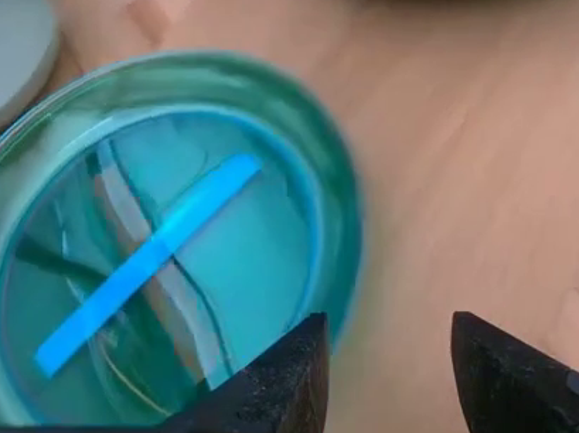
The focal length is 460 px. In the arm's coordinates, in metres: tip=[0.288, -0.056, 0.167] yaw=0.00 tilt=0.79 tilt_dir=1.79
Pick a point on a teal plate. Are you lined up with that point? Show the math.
Teal plate: at (242, 262)
Where the gripper would land if lowered vertically: (412, 357)
Offset right in the image ≈ -0.057 m
Offset up in the image ≈ 0.033 m
Image right, in the arm's axes = (cos(yaw), sin(yaw)) = (cos(0.00), sin(0.00)) = (1.000, 0.000)
Image up, in the arm's axes = (-sin(yaw), cos(yaw)) = (0.000, 1.000)
Move = offset right × image right + offset up × image up = -0.057 × (1.000, 0.000) + 0.033 × (0.000, 1.000) = (-0.057, 0.033) m
New position = tip + move = (0.288, -0.056) + (-0.057, 0.033) = (0.231, -0.023) m
Distance to move = √((-0.057)² + 0.033²) = 0.066 m
Lined up (within 0.02 m)? 0.066 ≥ 0.02, so no
